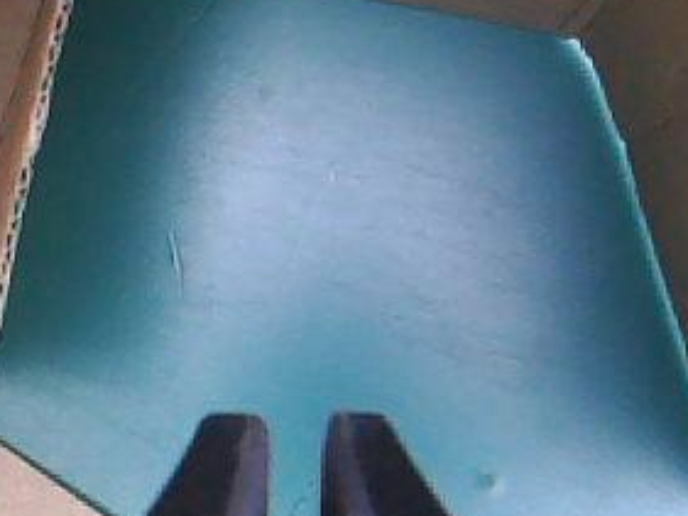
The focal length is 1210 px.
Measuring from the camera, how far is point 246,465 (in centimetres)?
10.5

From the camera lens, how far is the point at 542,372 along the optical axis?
0.244m

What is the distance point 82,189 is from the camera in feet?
0.804

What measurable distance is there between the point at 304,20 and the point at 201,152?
3.5 cm

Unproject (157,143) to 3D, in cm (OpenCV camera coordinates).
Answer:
(-3.8, -2.4, 24.5)

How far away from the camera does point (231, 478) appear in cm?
10.3

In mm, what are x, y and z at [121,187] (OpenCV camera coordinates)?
(-46, -15, 245)

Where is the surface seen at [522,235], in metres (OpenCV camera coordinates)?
(0.036, -0.005, 0.245)

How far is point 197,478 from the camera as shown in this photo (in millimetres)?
103

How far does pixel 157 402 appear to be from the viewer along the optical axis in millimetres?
243

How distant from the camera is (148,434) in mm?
243

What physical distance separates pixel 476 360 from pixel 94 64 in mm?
98

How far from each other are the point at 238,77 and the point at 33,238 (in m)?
0.054

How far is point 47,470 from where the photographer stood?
9.53 inches

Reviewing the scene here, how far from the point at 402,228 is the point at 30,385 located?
81 mm

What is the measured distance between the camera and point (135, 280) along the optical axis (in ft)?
0.800

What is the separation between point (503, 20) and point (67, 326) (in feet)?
0.354

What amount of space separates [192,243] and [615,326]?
3.38 inches
